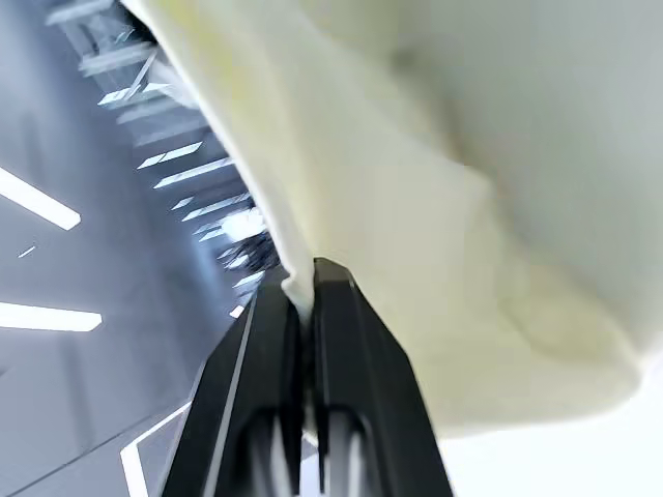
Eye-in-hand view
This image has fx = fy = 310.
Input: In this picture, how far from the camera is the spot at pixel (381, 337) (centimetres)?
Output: around 6.3 cm
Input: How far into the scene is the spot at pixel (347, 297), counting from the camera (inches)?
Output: around 2.7 in
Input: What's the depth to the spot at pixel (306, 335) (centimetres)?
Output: around 6.8 cm
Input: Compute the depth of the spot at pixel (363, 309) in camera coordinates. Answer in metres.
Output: around 0.066 m
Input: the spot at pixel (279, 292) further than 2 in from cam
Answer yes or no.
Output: yes
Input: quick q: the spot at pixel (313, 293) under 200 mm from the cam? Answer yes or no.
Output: yes
